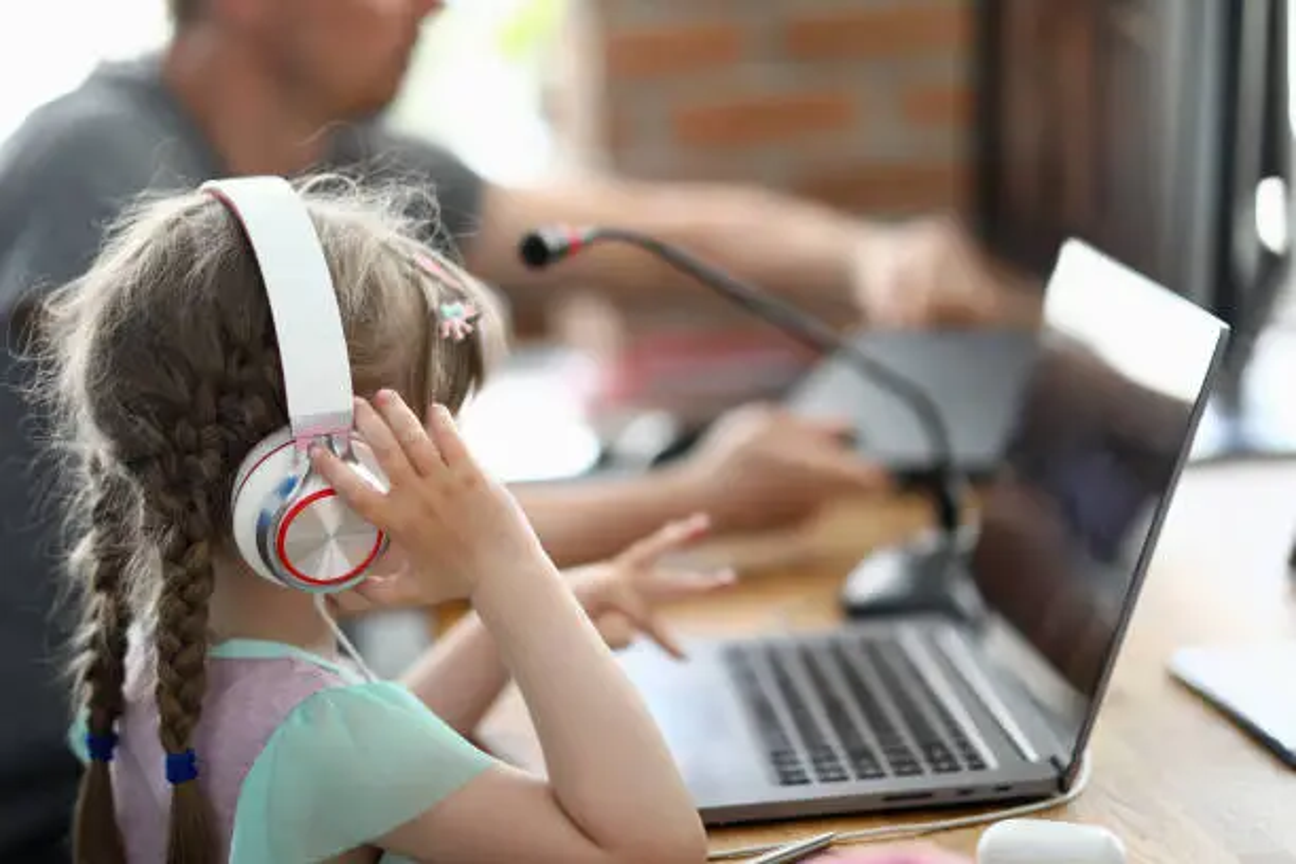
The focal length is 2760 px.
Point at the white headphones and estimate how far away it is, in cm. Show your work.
Position in the image: (316, 409)
Opposite edges: (278, 181), (316, 591)
Size in the image = √((316 - 278)² + (591 - 181)²) = 412 px
True size ≈ 18.5 cm
Distance from the camera = focal length × true size / size in the image = 2760 × 18.5 / 412 = 123.9 cm
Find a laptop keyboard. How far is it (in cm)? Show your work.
Position in the image: (848, 710)
Opposite edges: (729, 672), (983, 757)
Size in the image = √((983 - 729)² + (757 - 672)²) = 268 px
True size ≈ 14.4 cm
Distance from the camera = focal length × true size / size in the image = 2760 × 14.4 / 268 = 148.3 cm
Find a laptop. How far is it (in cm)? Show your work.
Position in the image: (1017, 572)
Opposite edges: (733, 822), (1225, 327)
Size in the image = √((1225 - 733)² + (822 - 327)²) = 698 px
True size ≈ 37.1 cm
Distance from the camera = focal length × true size / size in the image = 2760 × 37.1 / 698 = 146.7 cm
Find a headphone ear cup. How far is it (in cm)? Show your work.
Position in the image: (303, 519)
Opposite edges: (246, 460), (358, 581)
Size in the image = √((358 - 246)² + (581 - 460)²) = 165 px
True size ≈ 7.4 cm
Distance from the camera = focal length × true size / size in the image = 2760 × 7.4 / 165 = 123.8 cm
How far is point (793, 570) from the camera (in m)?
1.799
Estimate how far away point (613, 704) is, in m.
1.269
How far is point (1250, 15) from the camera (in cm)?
194.7
